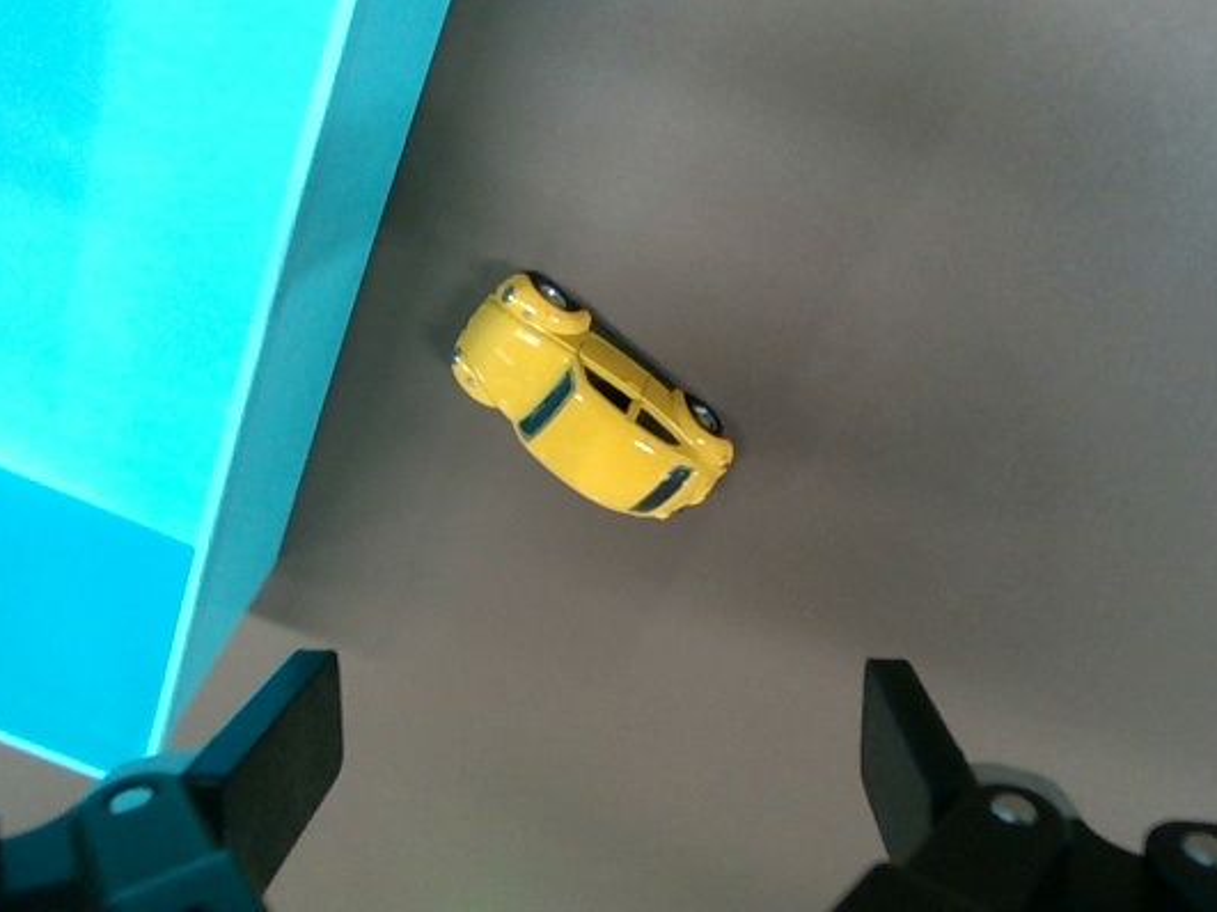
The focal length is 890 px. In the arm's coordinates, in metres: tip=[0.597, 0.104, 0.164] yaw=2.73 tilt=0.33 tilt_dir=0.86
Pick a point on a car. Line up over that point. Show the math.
Car: at (594, 427)
Spot straight below the gripper: (677, 356)
Gap right in the image: about -0.025 m
Gap up in the image: about -0.011 m
Image right, in the arm's axes = (cos(yaw), sin(yaw)) = (cos(2.73), sin(2.73)) = (-0.916, 0.400)
Image up, in the arm's axes = (-sin(yaw), cos(yaw)) = (-0.400, -0.916)
Move = gap right * image right + gap up * image up = -0.025 * (-0.916, 0.400) + (-0.011) * (-0.400, -0.916) = (0.027, 0.000) m
Goal = tip + move = (0.597, 0.104) + (0.027, 0.000) = (0.624, 0.104) m
Length of the move = sqrt(0.027^2 + 0.000^2) = 0.027 m
Already lined up (within 0.02 m)? 0.027 >= 0.02, so no
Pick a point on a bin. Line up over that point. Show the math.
Bin: at (152, 156)
Spot straight below the gripper: (677, 356)
Gap right in the image: about -0.179 m
Gap up in the image: about 0.073 m
Image right, in the arm's axes = (cos(yaw), sin(yaw)) = (cos(2.73), sin(2.73)) = (-0.916, 0.400)
Image up, in the arm's axes = (-sin(yaw), cos(yaw)) = (-0.400, -0.916)
Move = gap right * image right + gap up * image up = -0.179 * (-0.916, 0.400) + 0.073 * (-0.400, -0.916) = (0.135, -0.138) m
Goal = tip + move = (0.597, 0.104) + (0.135, -0.138) = (0.732, -0.034) m
Length of the move = sqrt(0.135^2 + (-0.138)^2) = 0.193 m
Already lined up (within 0.02 m)? 0.193 >= 0.02, so no
